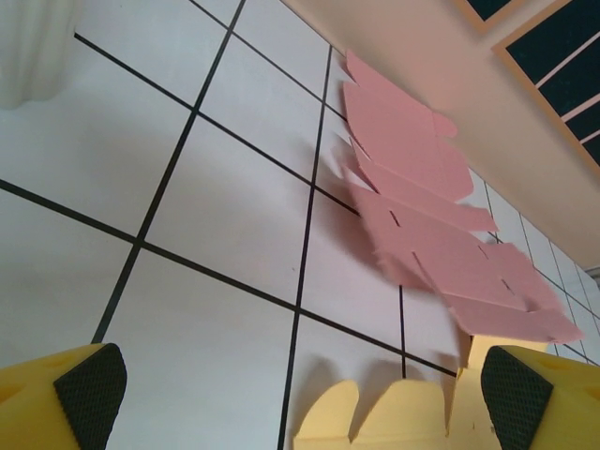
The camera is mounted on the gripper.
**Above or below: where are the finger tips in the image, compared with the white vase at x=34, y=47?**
below

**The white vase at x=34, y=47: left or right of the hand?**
left

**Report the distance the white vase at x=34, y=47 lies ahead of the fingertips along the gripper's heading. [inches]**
3.6 in

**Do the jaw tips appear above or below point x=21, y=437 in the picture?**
above

